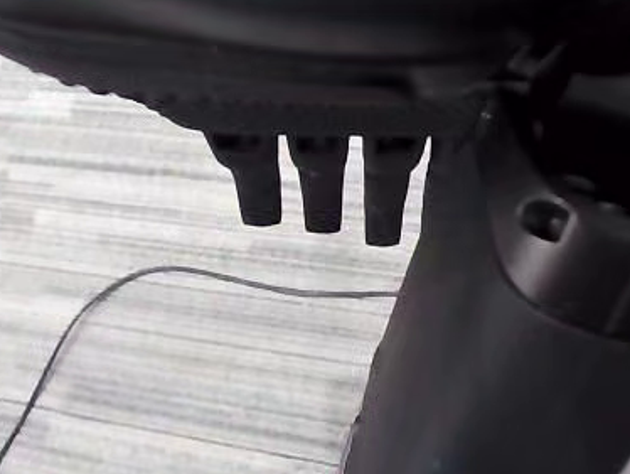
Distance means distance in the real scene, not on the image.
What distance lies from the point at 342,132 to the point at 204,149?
2.183 ft

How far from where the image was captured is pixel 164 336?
2.277 ft

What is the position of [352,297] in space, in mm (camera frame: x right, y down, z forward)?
(47, 76, 626)

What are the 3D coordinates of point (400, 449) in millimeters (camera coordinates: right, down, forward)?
(16, 40, 92)

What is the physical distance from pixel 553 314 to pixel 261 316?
61.2 centimetres

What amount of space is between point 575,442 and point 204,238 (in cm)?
65.8

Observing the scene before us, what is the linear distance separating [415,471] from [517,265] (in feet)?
0.155

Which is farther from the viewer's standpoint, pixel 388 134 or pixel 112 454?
pixel 112 454

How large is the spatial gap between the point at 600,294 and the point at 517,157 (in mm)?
20

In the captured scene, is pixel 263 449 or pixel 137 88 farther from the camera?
pixel 263 449

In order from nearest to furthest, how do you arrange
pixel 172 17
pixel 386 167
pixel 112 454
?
pixel 172 17
pixel 386 167
pixel 112 454

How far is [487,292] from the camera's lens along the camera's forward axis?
0.218ft

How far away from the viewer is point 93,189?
76.2cm

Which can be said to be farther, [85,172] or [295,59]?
[85,172]

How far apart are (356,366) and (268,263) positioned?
0.571 ft

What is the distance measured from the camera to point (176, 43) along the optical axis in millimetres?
56

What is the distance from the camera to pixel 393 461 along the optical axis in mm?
95

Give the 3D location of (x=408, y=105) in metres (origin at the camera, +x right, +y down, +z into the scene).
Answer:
(0.012, -0.017, 0.063)

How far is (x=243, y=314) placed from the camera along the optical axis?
66.6cm

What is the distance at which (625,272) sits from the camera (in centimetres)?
5.5

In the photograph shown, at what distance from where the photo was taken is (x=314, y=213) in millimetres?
147

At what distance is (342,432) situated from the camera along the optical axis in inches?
23.77

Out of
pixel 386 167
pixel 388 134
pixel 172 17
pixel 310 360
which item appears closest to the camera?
pixel 172 17
